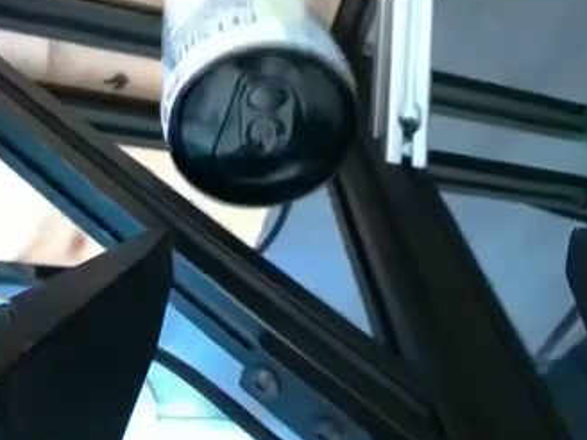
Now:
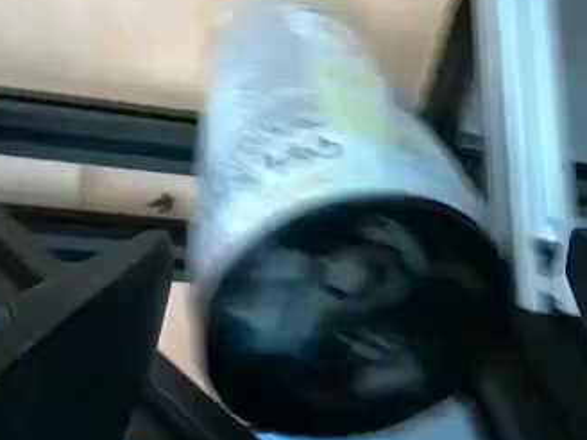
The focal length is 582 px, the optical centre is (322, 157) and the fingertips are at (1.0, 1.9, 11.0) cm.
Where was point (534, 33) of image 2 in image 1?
out of view
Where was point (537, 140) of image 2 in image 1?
[413, 48]
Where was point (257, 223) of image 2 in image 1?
[207, 59]
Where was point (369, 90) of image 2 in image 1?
out of view
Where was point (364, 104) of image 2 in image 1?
[284, 3]
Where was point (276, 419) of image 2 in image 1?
[215, 193]
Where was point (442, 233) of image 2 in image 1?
[322, 80]
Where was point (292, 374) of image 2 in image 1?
[223, 157]
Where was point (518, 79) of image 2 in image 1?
[404, 1]
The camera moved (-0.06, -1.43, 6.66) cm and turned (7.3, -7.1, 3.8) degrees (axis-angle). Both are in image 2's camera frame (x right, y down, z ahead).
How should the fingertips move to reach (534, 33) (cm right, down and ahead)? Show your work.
Same point in image 1: out of view, so can't triangulate
Estimated depth ≈ 20.4 cm
Right of the camera = (x - centre x) × depth / focal length = (534 - 322) × 20.4 / 582 = 7.4 cm
Down from the camera = (y - centre y) × depth / focal length = (33 - 157) × 20.4 / 582 = -4.3 cm
From the fingertips = (right, down, depth) - fingertips = (7.4, -4.3, 20.4) - (1.0, 1.9, 11.0) = (6.4, -6.2, 9.4) cm
If I closed now, would that point be between the fingertips? no
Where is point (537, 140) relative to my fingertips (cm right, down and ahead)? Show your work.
Same point in image 1: (413, 48)
Lens distortion: small
Without the rotation = (413, 48) rotated by (-7.3, 7.1, -3.8) degrees = (481, 113)
Disparity in x = 481 - 537 = -56 px
Pixels from centre = 481 - 322 = 159 px
Depth = (focal length × move right - pixels from centre × move ahead) / disparity = (582 × (-0.06) - 159 × 6.66) / (-56) = (-34.92 - 1058.94) / (-56) = -1093.86 / (-56) = 19.5 cm
Right of the camera = (x - centre x) × depth / focal length = (537 - 322) × 19.5 / 582 = 7.2 cm
Down from the camera = (y - centre y) × depth / focal length = (140 - 157) × 19.5 / 582 = -0.6 cm
From the fingertips = (right, down, depth) - fingertips = (7.2, -0.6, 19.5) - (1.0, 1.9, 11.0) = (6.2, -2.5, 8.5) cm
If I closed now, would that point be between the fingertips? no
